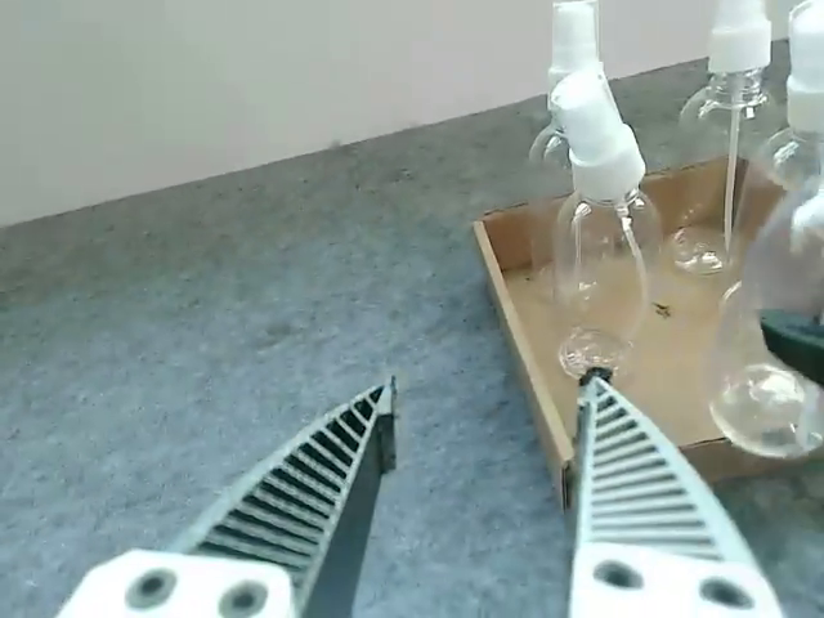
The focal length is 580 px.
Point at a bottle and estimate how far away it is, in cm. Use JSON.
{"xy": [608, 238], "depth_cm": 22.5}
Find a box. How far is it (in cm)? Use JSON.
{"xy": [662, 383], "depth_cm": 27.0}
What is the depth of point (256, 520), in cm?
9.1
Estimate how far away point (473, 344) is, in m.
0.310
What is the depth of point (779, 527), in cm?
22.0
